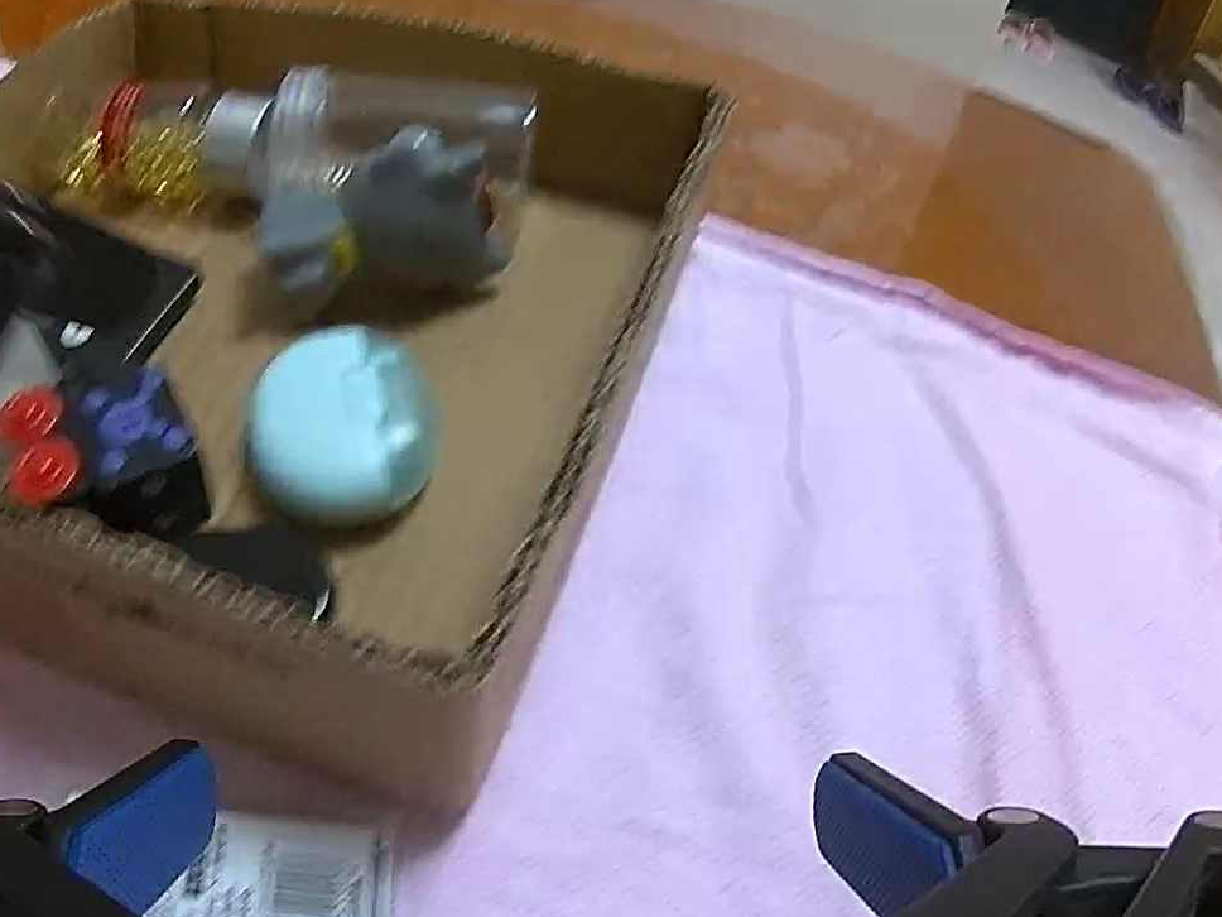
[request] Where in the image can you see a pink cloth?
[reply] <867, 556>
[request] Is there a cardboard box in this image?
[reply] yes
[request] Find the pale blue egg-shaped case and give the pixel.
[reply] <344, 430>
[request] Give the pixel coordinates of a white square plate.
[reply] The camera can't see the white square plate from here.
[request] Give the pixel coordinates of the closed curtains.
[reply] This photo doesn't show any closed curtains.
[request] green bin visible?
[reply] no
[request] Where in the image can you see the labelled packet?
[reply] <287, 911>
